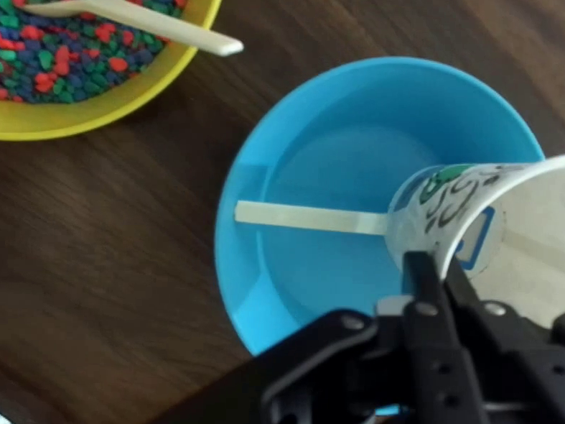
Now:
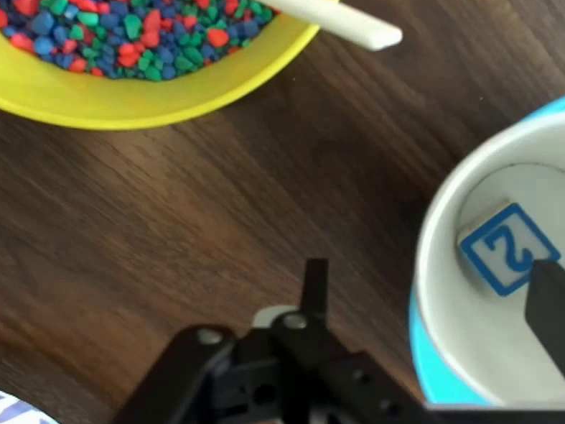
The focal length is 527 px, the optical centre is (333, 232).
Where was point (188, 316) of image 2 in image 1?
[118, 313]
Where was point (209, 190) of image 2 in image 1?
[127, 198]
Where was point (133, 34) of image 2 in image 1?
[46, 65]
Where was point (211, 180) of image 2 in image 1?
[127, 189]
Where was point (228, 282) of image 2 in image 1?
[151, 278]
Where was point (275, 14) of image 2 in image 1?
[164, 43]
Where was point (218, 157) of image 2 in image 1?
[132, 169]
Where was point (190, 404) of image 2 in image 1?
on the gripper
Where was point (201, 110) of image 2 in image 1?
[106, 119]
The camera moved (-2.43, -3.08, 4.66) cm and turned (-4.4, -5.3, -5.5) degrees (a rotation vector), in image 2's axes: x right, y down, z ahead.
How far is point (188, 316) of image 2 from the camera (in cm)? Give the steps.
In image 1: (118, 313)
Lens distortion: small
With the camera's turn undone = (118, 313) rotated by (4.4, 5.3, 5.5) degrees = (170, 252)
Disparity in y = 252 - 316 = -64 px
Pixels from centre = 252 - 232 = 20 px
Depth = (focal length * move down - pixels from centre * move ahead) / disparity = (527 * (-3.08) - 20 * 4.66) / (-64) = (-1623.16 - 93.2) / (-64) = -1716.36 / (-64) = 26.8 cm
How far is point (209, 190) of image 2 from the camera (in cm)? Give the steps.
In image 1: (127, 198)
Lens distortion: small
With the camera's turn undone = (127, 198) rotated by (4.4, 5.3, 5.5) degrees = (186, 142)
Disparity in y = 142 - 190 = -48 px
Pixels from centre = 142 - 232 = -90 px
Depth = (focal length * move down - pixels from centre * move ahead) / disparity = (527 * (-3.08) - (-90) * 4.66) / (-48) = (-1623.16 - (-419.4)) / (-48) = -1203.76 / (-48) = 25.1 cm
